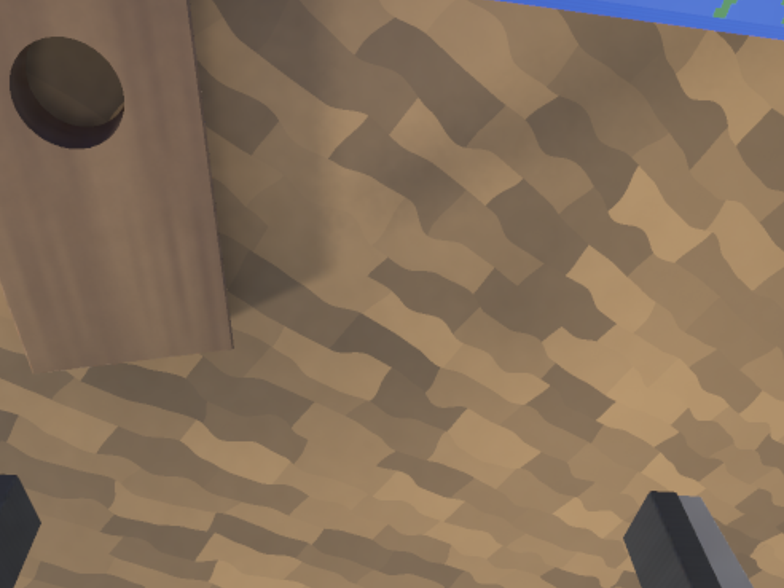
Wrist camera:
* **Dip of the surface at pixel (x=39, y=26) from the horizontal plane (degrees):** 0
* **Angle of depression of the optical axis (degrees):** 55
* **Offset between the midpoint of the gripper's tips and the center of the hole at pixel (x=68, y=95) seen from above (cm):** 6.8
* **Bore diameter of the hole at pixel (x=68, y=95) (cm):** 1.7
